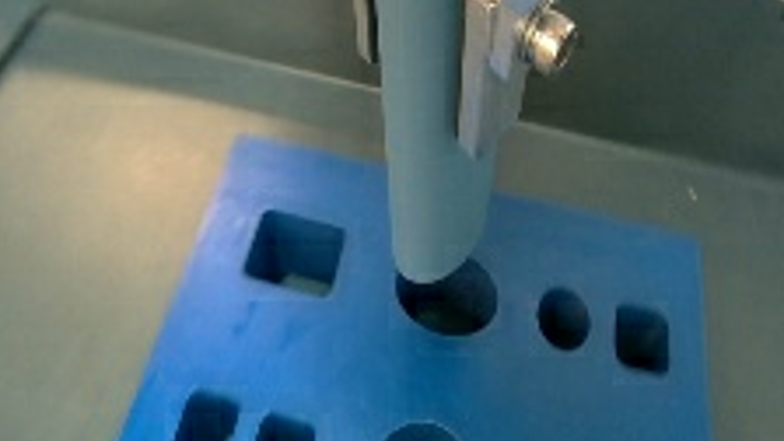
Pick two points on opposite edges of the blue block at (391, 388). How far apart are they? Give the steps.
True span ≈ 23.3 cm
Edges: (141, 388), (705, 388)
Apparent span = 705 − 141 = 564 px
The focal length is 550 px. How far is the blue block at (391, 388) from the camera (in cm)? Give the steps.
Depth = focal length × true span ÷ apparent span = 550 × 23.3 ÷ 564 = 22.7 cm
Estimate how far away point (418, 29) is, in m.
0.116
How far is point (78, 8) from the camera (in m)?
0.398
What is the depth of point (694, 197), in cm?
32.1
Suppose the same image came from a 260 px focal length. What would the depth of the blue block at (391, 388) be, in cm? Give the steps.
Depth = focal length × true span ÷ apparent span = 260 × 23.3 ÷ 564 = 10.7 cm
